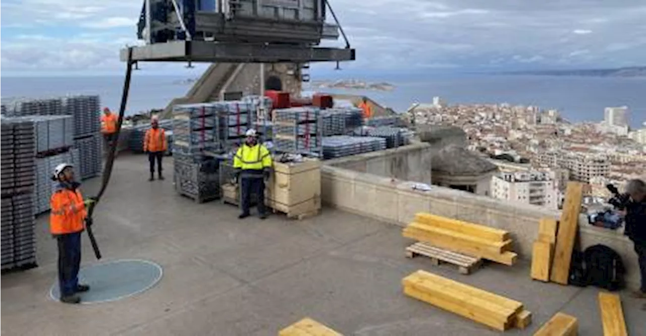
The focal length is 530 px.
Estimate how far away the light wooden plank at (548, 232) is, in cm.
768.4
